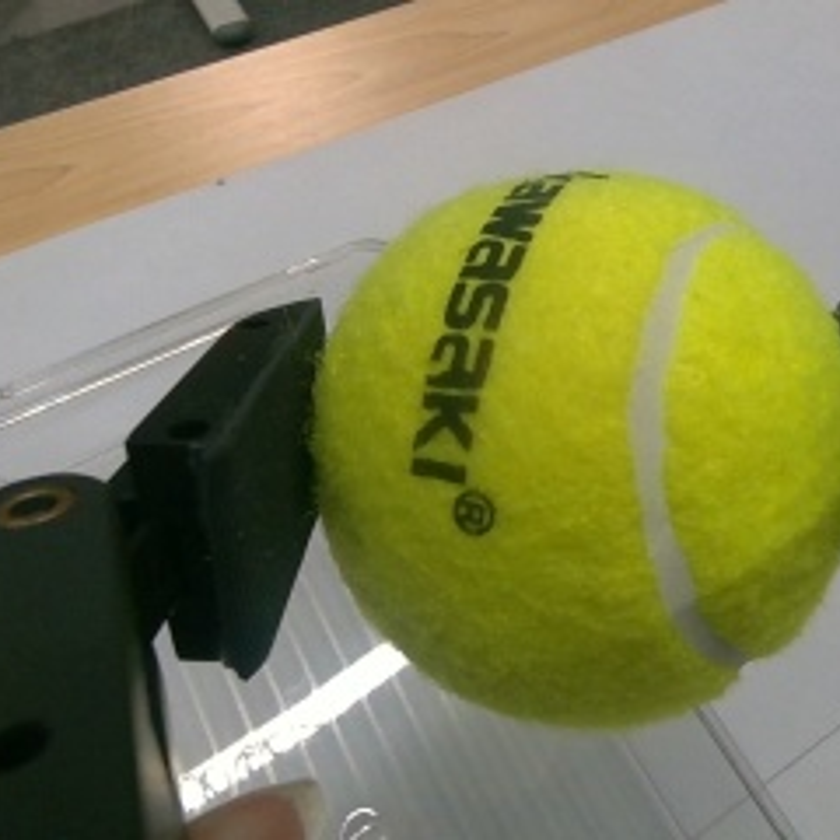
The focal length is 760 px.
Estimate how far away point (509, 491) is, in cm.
7.8
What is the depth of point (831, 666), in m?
0.236
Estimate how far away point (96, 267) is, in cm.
29.3
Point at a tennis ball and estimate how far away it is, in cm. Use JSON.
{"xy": [586, 435], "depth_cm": 7.6}
